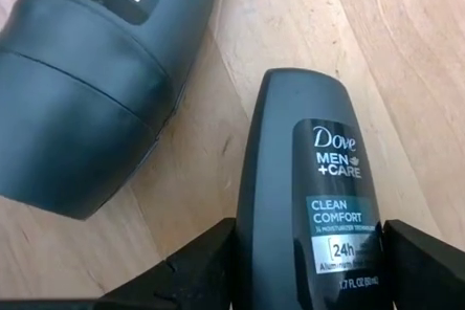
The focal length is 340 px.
the dark deodorant stick @ [303, 214] z-depth ... 9 cm
Aim at the dark deodorant stick @ [303, 214] image vertical direction ... up
